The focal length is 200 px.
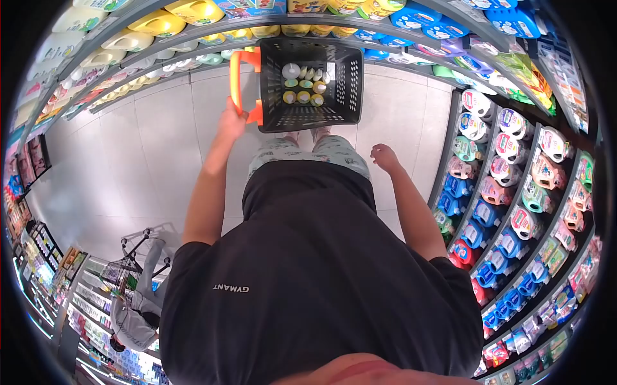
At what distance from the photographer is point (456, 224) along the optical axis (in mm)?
1554

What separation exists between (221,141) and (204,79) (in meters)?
1.132

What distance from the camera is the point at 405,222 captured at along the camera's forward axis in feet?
1.490

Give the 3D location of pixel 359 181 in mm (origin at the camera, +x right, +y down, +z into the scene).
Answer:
(151, -25, 553)

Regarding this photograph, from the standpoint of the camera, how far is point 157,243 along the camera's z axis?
172.3 centimetres

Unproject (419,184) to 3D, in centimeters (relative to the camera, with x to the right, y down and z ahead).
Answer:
(109.3, -6.2, 168.9)

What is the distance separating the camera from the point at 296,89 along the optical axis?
1.127 meters

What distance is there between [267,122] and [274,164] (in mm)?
295

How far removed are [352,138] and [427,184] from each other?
96.1 cm

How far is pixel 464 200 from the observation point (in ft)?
4.745

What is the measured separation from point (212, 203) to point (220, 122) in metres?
0.203

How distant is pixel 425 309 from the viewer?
0.171m

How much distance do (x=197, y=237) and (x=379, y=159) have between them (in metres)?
0.553

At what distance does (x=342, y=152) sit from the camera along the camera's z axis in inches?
26.35

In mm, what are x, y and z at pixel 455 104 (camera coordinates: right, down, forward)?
(1314, -758, 1247)

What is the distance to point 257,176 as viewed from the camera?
55.5cm

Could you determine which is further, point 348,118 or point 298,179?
point 348,118

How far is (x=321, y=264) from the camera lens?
22.5 centimetres

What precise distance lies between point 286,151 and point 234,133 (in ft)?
0.741
